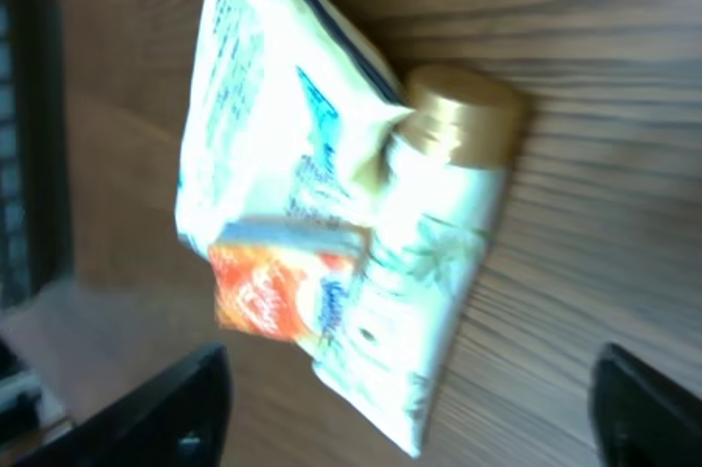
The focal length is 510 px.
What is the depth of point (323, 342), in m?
0.285
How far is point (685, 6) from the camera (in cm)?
18.0
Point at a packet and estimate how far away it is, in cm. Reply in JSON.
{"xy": [297, 109], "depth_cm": 24.3}
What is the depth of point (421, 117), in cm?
19.8
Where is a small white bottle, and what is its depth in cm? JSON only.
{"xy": [449, 154], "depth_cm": 19.8}
